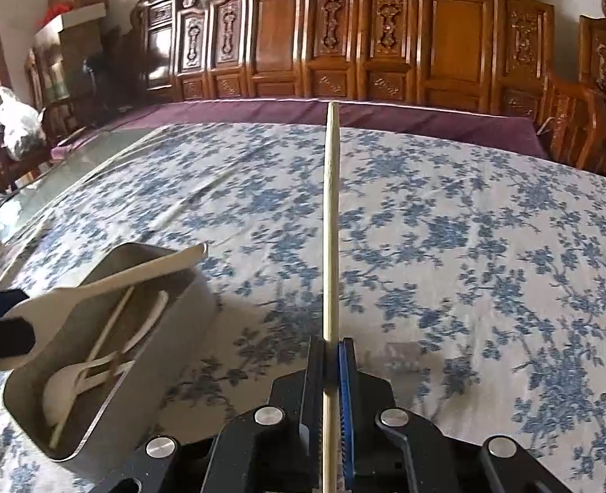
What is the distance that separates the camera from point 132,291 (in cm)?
33.6

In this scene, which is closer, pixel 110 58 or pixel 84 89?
pixel 84 89

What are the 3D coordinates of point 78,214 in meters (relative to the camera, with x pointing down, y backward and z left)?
(-0.060, -0.508, 0.391)

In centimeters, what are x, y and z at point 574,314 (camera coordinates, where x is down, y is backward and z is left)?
(6.1, -24.9, -25.6)

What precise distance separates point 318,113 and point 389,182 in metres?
0.70

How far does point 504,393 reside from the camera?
0.684 ft

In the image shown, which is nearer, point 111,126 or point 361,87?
point 361,87

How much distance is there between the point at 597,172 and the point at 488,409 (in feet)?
2.13

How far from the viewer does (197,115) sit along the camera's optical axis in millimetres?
1238

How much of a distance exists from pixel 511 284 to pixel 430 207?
14.7cm

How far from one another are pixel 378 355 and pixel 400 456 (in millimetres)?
195

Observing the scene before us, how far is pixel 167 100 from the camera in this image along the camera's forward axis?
1.59m

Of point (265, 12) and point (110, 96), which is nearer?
point (265, 12)

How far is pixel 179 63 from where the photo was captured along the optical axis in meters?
1.47

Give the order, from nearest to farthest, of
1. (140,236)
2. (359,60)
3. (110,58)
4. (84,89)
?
(140,236) < (359,60) < (84,89) < (110,58)

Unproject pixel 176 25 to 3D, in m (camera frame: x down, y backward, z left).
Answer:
(-1.102, -1.388, 0.652)

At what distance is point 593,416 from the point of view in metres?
0.17

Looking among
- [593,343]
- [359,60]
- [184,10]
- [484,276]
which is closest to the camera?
[593,343]

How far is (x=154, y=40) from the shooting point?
147.9 cm

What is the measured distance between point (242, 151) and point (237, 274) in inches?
12.63

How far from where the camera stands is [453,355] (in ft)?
0.80

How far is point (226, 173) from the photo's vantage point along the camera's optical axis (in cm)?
53.3

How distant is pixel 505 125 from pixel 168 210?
985 mm
